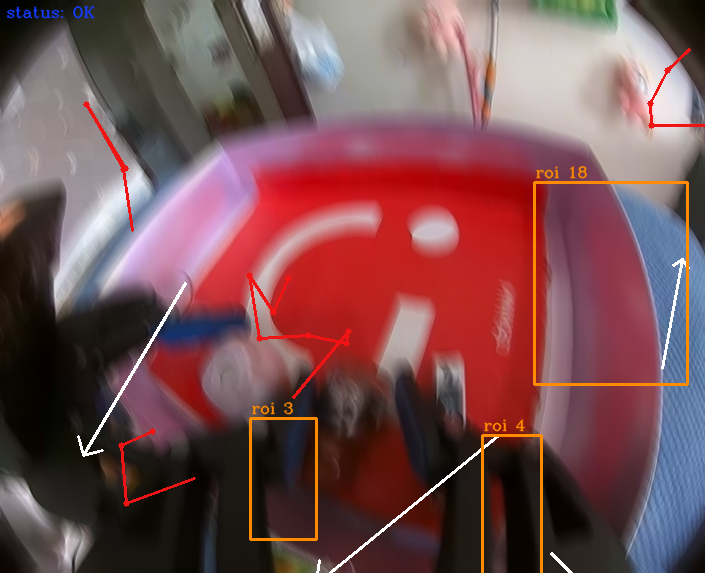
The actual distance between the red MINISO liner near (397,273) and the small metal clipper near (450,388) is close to 77mm.
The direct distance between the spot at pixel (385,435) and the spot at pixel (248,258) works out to 164mm.
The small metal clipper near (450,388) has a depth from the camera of 106mm.
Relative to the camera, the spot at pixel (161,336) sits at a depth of 119mm.
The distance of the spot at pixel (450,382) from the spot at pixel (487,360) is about 26mm.
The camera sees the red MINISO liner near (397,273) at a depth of 158mm.
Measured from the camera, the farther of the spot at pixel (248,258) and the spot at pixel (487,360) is the spot at pixel (248,258).
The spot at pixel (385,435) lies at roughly 113mm from the camera.
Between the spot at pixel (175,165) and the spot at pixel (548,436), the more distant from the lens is the spot at pixel (175,165).
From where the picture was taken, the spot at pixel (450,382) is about 107mm away.
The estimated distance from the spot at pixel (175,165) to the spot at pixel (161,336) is 2235mm.
